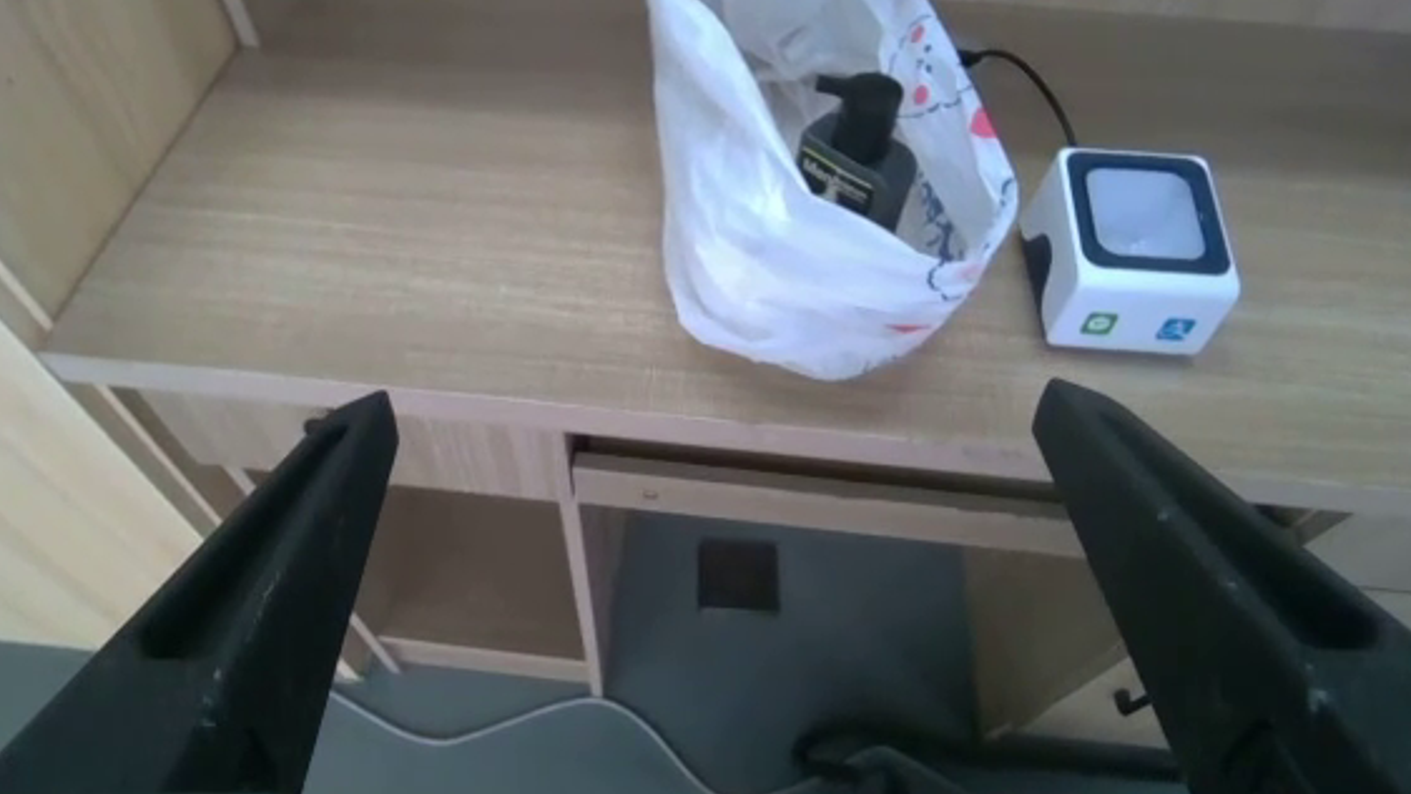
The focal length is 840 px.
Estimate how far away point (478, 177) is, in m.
0.590
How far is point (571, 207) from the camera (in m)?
0.574
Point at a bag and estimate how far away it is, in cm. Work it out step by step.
Position in the image: (817, 292)
Endpoints: (667, 186), (1007, 163)
Apparent size = √((1007 − 667)² + (186 − 163)²) = 341 px
Real size ≈ 19.1 cm
Depth = focal length × real size / apparent size = 840 × 19.1 / 341 = 47.0 cm
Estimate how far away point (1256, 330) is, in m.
0.521
